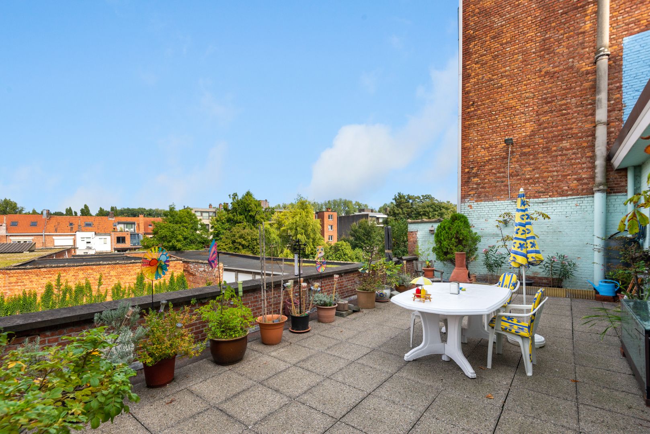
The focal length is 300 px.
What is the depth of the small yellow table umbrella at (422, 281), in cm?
404.7
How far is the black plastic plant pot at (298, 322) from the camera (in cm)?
463.7
